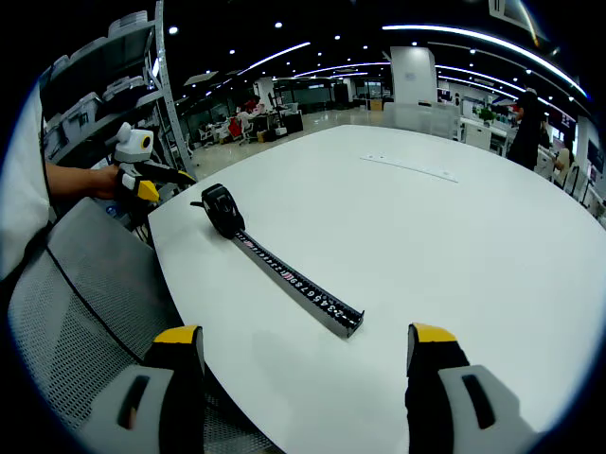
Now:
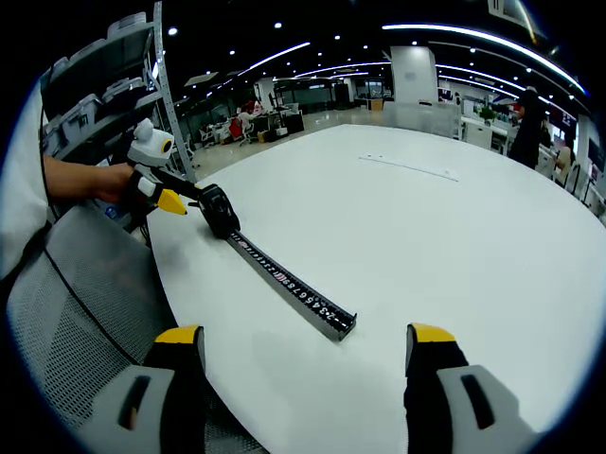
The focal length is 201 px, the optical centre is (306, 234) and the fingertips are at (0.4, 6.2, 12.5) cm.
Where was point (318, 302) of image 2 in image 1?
[326, 300]
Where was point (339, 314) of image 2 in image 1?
[347, 311]
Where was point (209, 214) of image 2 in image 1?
[214, 213]
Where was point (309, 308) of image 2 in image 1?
[317, 306]
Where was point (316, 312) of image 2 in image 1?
[324, 310]
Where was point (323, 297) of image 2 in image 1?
[331, 295]
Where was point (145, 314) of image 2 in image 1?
[149, 312]
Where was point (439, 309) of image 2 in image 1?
[441, 308]
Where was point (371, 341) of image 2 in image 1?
[377, 339]
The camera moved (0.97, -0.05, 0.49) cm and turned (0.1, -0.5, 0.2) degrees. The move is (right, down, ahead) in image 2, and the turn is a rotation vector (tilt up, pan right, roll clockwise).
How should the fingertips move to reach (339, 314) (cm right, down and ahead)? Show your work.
Match in image 1: (347, 311)
Lens distortion: small
Without the rotation = (347, 311) rotated by (-0.1, 0.5, -0.2) degrees = (349, 311)
Parallax in x = 349 - 339 = 10 px
Pixels from centre = 349 - 306 = 43 px
Depth = (focal length * move right - pixels from centre * move ahead) / parallax = (201 * 0.97 - 43 * 0.49) / 10 = (194.97 - 21.07) / 10 = 173.9 / 10 = 17.4 cm
Right of the camera ~ 3.1 cm
Down from the camera ~ 7.4 cm
From the fingertips = (right, down, depth) - fingertips = (3.1, 7.4, 17.4) - (0.4, 6.2, 12.5) = (2.7, 1.2, 4.9) cm
Between the fingers? no
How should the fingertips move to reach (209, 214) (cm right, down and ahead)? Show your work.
Match in image 1: (214, 213)
Lens distortion: small
Without the rotation = (214, 213) rotated by (-0.1, 0.5, -0.2) degrees = (216, 214)
Parallax in x = 216 - 209 = 7 px, too small to triangulate
Depth by eye ~ 30.9 cm
Right of the camera ~ -16.2 cm
Down from the camera ~ -3.4 cm
From the fingertips = (right, down, depth) - fingertips = (-16.2, -3.4, 30.9) - (0.4, 6.2, 12.5) = (-16.6, -9.6, 18.4) cm
Between the fingers? no
